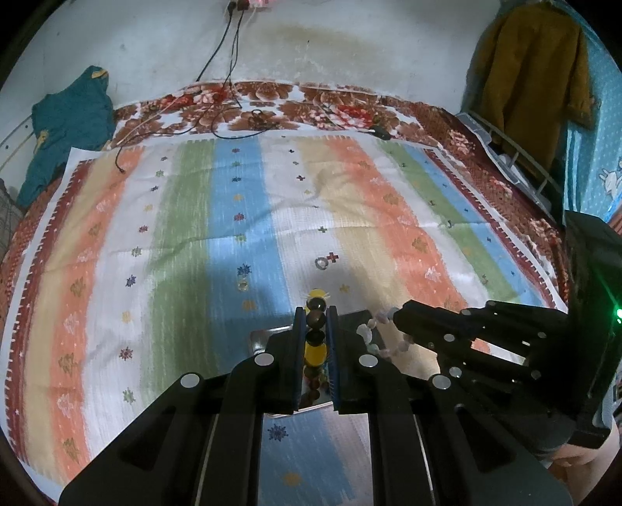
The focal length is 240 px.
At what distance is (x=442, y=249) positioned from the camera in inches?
17.74

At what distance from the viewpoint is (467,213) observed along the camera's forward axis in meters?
0.572

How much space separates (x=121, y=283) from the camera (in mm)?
279

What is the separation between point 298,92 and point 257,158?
45.4 cm

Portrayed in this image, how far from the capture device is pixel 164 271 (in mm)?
311

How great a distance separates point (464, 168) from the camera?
2.567 feet

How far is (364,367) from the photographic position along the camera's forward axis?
2.86 inches

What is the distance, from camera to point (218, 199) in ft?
1.407

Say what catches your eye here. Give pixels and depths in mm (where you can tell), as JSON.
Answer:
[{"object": "pale bead bracelet", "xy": [379, 335]}, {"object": "striped cloth", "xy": [389, 202], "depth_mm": 506}]

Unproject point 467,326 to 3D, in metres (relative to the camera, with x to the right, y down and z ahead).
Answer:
(0.099, 0.045, 0.128)

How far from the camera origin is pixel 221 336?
27.6 cm

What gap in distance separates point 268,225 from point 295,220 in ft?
0.166

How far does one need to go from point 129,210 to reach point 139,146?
290 millimetres

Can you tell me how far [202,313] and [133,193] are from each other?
340 mm

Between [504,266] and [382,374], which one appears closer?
[382,374]

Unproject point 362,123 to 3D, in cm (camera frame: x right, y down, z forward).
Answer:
(17.5, -48.9, 77.1)

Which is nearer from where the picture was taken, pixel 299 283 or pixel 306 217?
pixel 299 283

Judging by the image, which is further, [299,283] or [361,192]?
[361,192]
